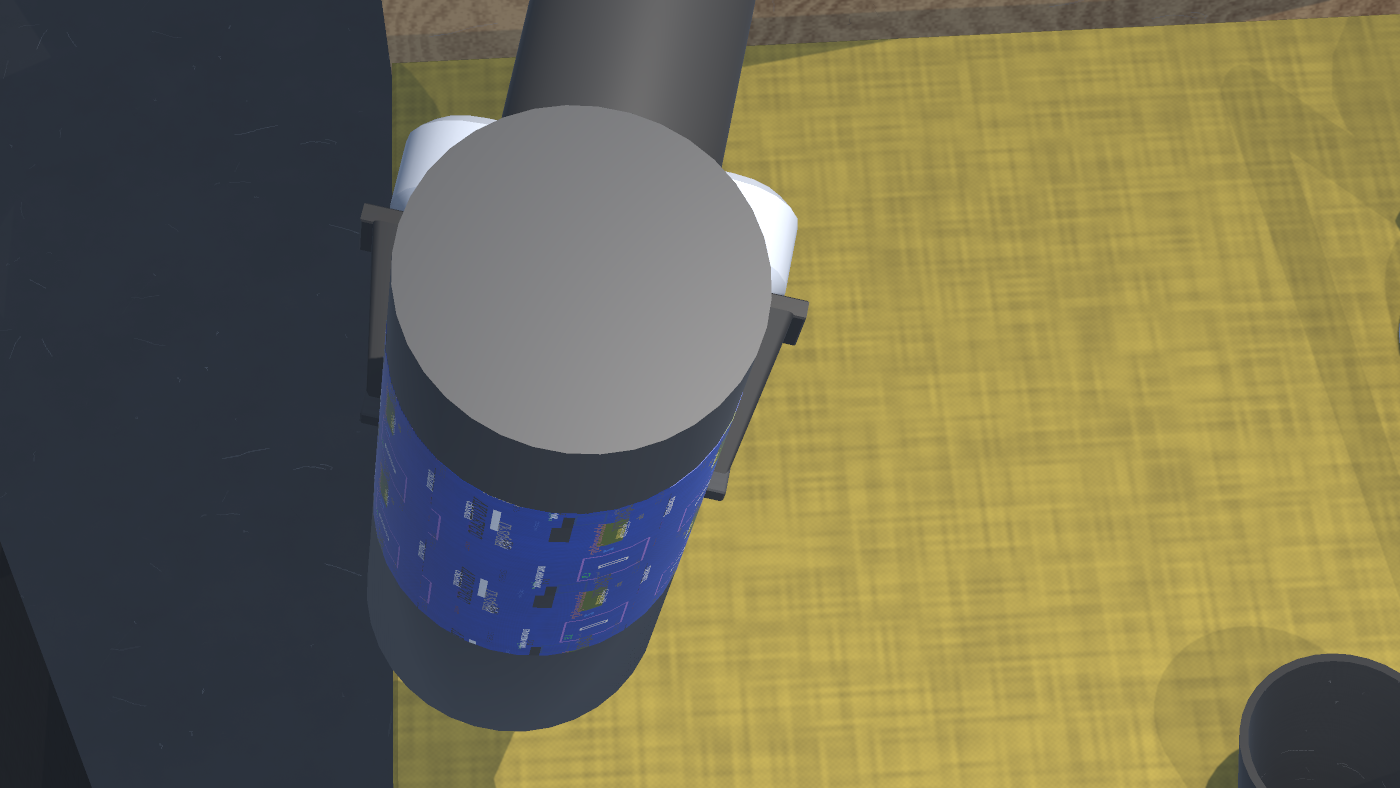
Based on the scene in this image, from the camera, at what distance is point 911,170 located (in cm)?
124.1

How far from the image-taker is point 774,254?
33.34 inches

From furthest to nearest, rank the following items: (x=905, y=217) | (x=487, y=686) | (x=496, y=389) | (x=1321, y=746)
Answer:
(x=905, y=217) → (x=1321, y=746) → (x=487, y=686) → (x=496, y=389)

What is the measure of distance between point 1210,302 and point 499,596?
512mm

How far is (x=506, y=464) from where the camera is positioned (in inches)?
26.89

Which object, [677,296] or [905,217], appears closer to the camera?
[677,296]

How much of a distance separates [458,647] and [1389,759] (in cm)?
37.7

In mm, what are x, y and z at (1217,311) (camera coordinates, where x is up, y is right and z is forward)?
(33, 208, 1199)

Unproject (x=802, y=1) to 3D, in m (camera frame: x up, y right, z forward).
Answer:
(0.184, 0.048, 1.398)

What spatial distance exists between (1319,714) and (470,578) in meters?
0.39

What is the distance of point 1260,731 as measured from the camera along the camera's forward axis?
3.360ft

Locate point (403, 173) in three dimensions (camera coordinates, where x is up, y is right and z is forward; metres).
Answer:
(0.063, -0.084, 0.848)

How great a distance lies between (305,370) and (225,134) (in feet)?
0.75

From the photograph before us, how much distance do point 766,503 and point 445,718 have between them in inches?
5.96

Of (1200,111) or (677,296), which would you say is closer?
(677,296)

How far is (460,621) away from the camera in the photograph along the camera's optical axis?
2.618 ft

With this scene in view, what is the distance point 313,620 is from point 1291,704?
1.05 m

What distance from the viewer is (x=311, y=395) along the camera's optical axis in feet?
6.80

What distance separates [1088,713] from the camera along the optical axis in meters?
1.09

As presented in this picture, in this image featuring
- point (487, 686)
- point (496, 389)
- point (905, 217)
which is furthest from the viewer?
point (905, 217)

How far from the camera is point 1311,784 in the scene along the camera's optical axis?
1.07 meters

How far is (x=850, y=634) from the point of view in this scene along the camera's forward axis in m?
1.11

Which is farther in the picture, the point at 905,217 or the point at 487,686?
the point at 905,217
